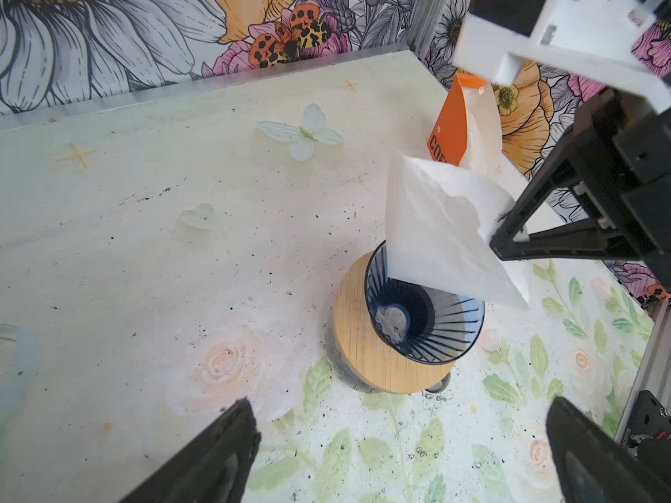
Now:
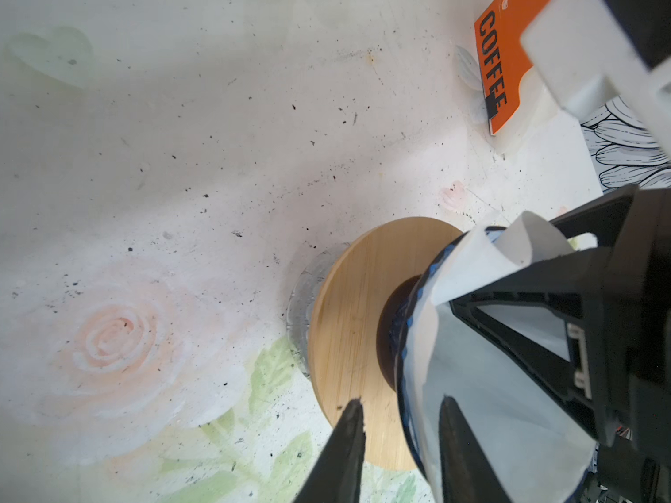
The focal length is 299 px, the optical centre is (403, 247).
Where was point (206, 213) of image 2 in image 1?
[271, 283]
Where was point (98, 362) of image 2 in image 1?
[214, 376]
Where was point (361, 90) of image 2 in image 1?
[357, 198]
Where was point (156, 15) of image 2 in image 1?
[242, 188]
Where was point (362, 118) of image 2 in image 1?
[360, 214]
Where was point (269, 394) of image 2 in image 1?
[316, 398]
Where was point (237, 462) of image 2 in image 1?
[298, 450]
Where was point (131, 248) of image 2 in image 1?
[231, 308]
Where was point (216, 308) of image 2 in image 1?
[279, 339]
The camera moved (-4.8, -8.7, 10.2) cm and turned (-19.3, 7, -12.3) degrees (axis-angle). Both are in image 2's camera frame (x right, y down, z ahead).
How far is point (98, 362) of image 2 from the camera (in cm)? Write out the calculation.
Match in image 1: (214, 376)
Lens distortion: small, but non-square pixels can throw off triangulation
Estimated depth ≈ 17.3 cm
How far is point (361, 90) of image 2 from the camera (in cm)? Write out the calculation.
Match in image 1: (357, 198)
Lens distortion: small, but non-square pixels can throw off triangulation
Estimated depth ≈ 27.1 cm
